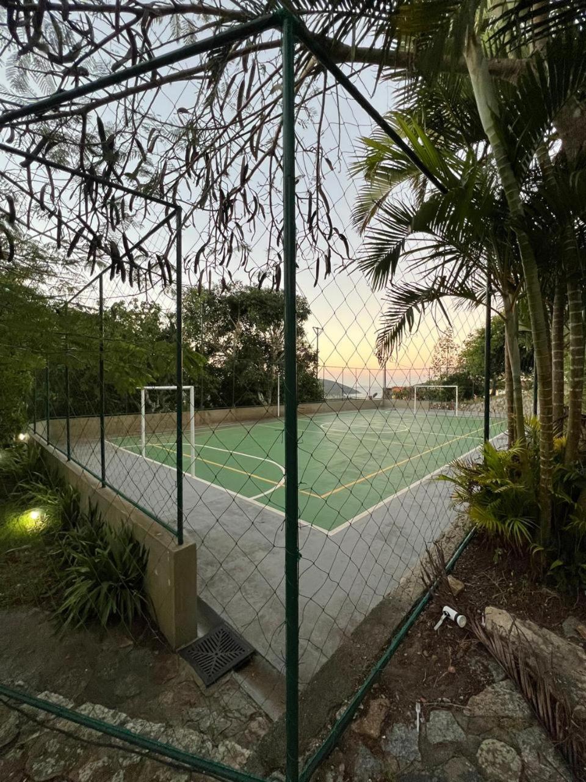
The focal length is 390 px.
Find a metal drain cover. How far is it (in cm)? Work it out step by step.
Location: (217, 654)
Edge pixels: (189, 663), (249, 644)
Size in pixels = √((249 − 189)² + (663 − 644)²) = 63 px
Real size ≈ 38.1 cm
Distance from the camera = focal length × real size ÷ size in pixels = 390 × 38.1 ÷ 63 = 235.9 cm
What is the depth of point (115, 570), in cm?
274.4
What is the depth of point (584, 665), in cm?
201.1
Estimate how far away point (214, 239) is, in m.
2.95
